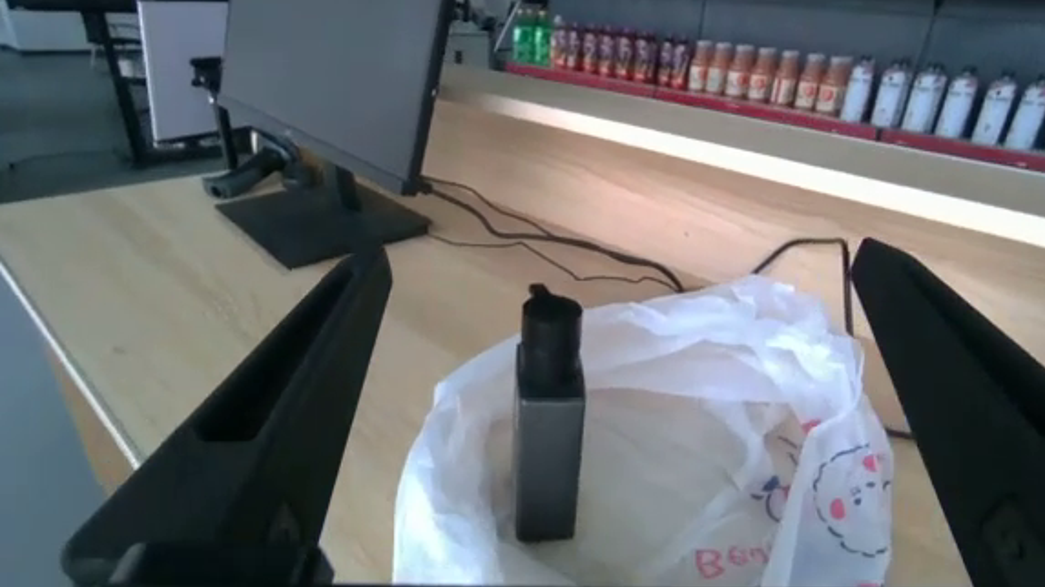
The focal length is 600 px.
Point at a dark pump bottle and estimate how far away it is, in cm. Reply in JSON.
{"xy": [549, 422], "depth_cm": 29.5}
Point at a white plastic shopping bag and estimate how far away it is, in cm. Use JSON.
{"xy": [801, 398], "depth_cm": 39.5}
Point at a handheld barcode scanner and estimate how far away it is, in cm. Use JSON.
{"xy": [247, 177], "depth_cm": 78.5}
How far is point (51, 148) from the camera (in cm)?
303.3
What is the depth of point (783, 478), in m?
0.367
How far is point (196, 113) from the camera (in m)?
1.081
